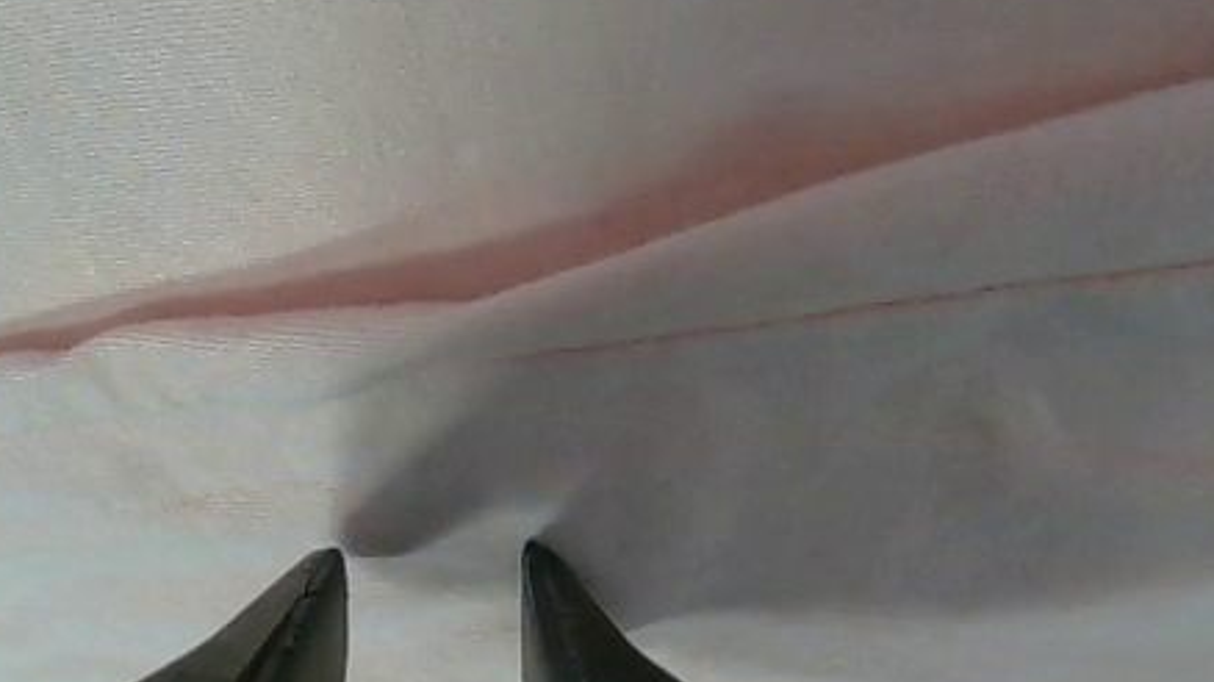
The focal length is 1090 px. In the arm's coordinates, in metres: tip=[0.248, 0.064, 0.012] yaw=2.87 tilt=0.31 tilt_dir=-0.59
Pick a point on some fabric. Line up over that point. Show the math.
Fabric: pixel (785, 198)
Spot straight below the gripper: (447, 541)
Offset right in the picture: about 0.035 m
Offset up in the picture: about 0.062 m
Picture right, in the arm's axes = (cos(yaw), sin(yaw)) = (cos(2.87), sin(2.87)) = (-0.963, 0.268)
Picture up, in the arm's axes = (-sin(yaw), cos(yaw)) = (-0.268, -0.963)
Move = offset right * picture right + offset up * picture up = 0.035 * (-0.963, 0.268) + 0.062 * (-0.268, -0.963) = (-0.050, -0.050) m
New position = tip + move = (0.248, 0.064) + (-0.050, -0.050) = (0.198, 0.014) m
Distance to move = sqrt((-0.050)^2 + (-0.050)^2) = 0.071 m
Lined up already (within 0.02 m)? 0.071 >= 0.02, so no
